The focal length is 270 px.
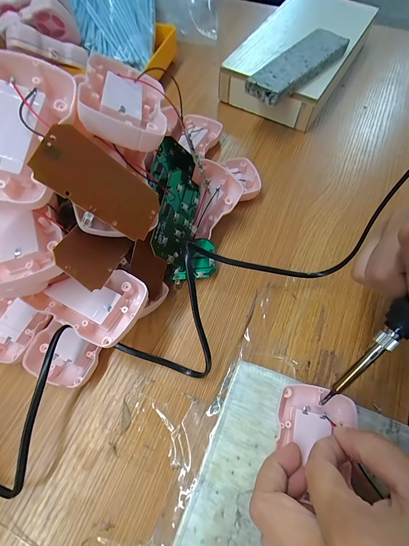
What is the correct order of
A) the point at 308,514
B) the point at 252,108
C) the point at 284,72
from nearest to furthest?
1. the point at 308,514
2. the point at 284,72
3. the point at 252,108

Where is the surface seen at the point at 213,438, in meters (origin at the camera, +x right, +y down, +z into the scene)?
(0.007, 0.123, 0.192)

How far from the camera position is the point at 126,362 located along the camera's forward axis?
8.86 inches

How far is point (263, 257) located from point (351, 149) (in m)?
0.204

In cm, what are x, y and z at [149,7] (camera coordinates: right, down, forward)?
(-7.7, -37.3, 39.8)

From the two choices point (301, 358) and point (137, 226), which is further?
point (301, 358)

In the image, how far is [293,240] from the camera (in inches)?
11.28

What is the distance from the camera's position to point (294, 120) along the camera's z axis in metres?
0.357

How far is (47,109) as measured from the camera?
0.171 m

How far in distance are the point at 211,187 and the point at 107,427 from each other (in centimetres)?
22.8

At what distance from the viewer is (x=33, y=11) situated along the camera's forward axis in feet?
1.075

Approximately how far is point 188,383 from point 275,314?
98 mm

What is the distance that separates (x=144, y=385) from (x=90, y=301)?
81mm

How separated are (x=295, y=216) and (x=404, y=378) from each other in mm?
186

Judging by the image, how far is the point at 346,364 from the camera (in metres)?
0.222

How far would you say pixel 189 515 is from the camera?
0.172 m

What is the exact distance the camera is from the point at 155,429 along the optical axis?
0.661ft

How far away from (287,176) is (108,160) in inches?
9.09

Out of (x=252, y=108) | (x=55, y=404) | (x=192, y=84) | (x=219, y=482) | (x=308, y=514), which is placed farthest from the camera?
(x=192, y=84)

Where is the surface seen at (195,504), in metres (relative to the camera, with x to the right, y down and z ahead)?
(-0.006, 0.157, 0.174)

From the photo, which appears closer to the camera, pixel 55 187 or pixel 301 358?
pixel 55 187

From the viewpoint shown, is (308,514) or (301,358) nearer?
(308,514)

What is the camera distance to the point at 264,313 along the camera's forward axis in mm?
244
